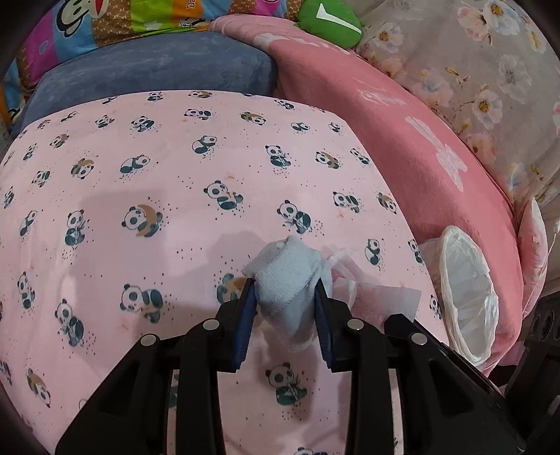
Prompt: Which is closest to the camera between point (220, 348) and point (263, 221)? Return JSON.
Response: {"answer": "point (220, 348)"}

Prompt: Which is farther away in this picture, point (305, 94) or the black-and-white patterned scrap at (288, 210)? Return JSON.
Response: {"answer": null}

Prompt: What's the distance to point (428, 83) from the camera position, in centimeters? No need to be exact. Return JSON.
Response: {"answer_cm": 65}

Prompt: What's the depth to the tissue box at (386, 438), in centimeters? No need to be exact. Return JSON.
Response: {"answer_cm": null}

Prompt: Find which of point (417, 251) and the blue-grey velvety cushion at (157, 66) lies farther from the camera. Return JSON.
Response: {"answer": "blue-grey velvety cushion at (157, 66)"}

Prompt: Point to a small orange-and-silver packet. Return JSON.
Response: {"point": null}

Prompt: I'm wondering how far the pink panda-print sheet at (139, 182) is from point (452, 183). Report lengths in centimeters. No need to be exact. Return JSON.
Response: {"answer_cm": 51}

